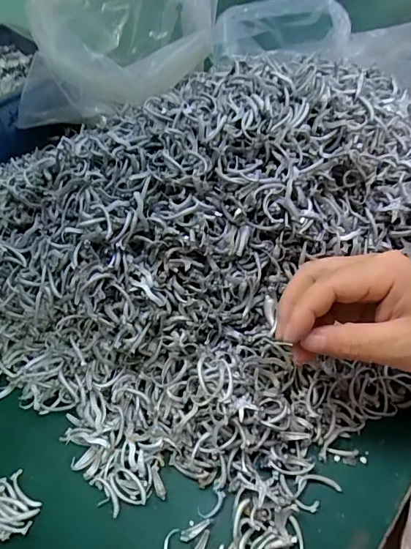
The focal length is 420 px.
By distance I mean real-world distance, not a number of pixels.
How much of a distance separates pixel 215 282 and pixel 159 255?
0.154ft

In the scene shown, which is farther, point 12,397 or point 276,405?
point 12,397

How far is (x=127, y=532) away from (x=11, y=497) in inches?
3.30

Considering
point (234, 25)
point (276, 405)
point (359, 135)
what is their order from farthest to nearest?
point (234, 25)
point (359, 135)
point (276, 405)

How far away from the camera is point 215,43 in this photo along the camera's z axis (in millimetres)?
535

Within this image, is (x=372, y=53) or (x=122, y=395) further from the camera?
(x=372, y=53)

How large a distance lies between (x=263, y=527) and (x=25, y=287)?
24.4 cm

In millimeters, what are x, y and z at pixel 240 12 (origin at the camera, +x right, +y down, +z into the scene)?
(44, -323, 515)

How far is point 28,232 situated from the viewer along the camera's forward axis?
0.344 m

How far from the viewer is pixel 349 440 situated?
0.987 feet

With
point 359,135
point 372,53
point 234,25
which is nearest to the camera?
point 359,135

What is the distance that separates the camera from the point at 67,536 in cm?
27.5

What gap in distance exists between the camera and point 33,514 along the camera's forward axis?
28.1cm

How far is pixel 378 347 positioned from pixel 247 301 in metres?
0.105

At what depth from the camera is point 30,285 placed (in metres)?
0.329

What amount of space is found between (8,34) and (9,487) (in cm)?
58.2

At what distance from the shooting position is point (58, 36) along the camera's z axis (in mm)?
380

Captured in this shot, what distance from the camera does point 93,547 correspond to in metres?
0.272

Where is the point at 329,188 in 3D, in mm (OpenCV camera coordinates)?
(101, -70, 339)

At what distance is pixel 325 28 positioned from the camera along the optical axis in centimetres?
50.1

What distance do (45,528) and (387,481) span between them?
0.767 feet

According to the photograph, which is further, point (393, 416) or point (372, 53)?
point (372, 53)

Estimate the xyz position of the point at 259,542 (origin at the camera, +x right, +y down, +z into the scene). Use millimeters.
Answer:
(35, 170, 264)
